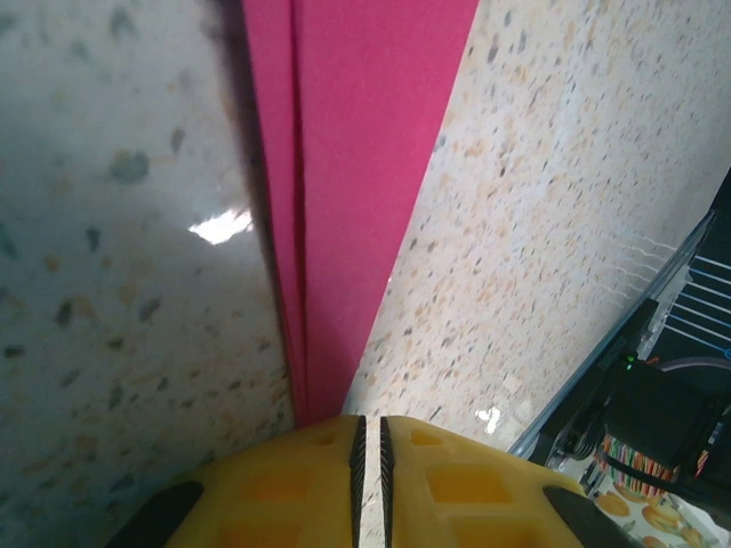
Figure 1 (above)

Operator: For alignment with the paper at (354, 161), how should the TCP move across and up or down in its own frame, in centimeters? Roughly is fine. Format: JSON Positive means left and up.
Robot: {"left_cm": 0, "up_cm": 6}
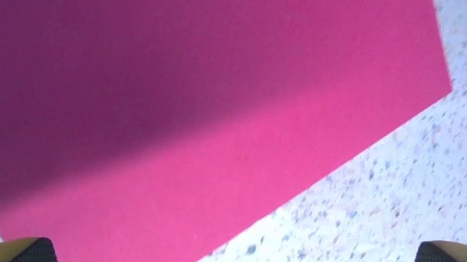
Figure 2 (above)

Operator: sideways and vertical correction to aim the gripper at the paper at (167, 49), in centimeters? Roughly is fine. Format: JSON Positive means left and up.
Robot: {"left_cm": 2, "up_cm": 3}
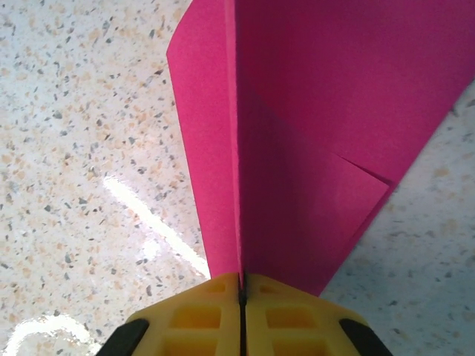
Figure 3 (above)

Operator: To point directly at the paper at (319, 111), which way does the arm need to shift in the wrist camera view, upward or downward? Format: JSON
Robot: {"value": "up"}
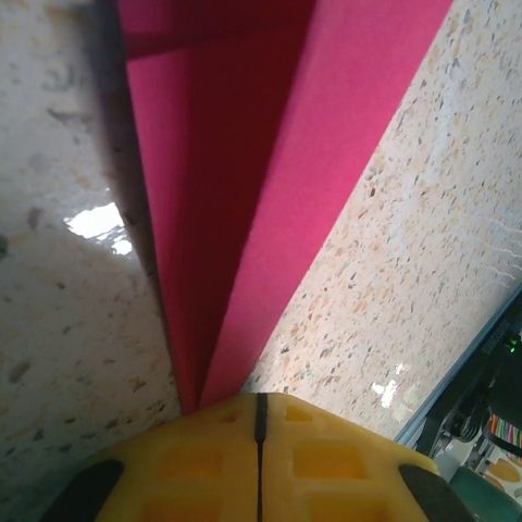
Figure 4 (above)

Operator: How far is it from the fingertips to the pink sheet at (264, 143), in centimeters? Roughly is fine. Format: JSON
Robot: {"value_cm": 6}
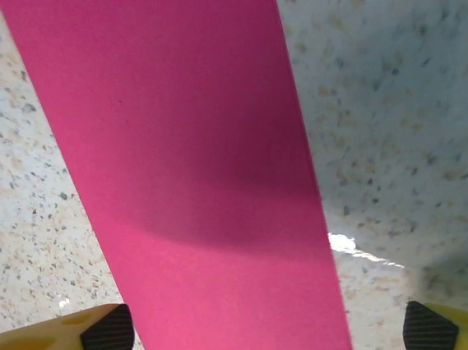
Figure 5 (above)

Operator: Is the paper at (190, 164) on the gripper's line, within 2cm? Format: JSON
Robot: {"value": false}
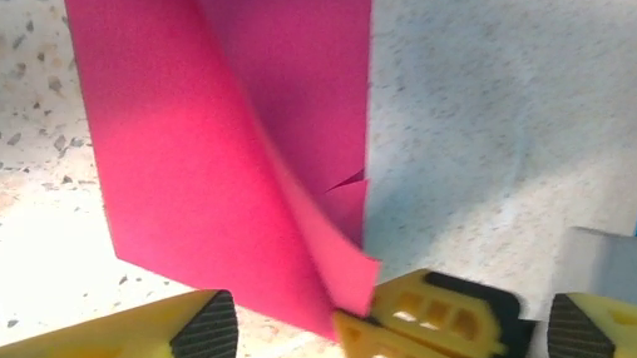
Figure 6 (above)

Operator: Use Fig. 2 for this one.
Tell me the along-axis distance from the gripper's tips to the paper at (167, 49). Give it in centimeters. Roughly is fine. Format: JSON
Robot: {"value_cm": 6}
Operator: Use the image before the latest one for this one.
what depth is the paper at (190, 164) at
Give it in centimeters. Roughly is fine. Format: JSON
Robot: {"value_cm": 11}
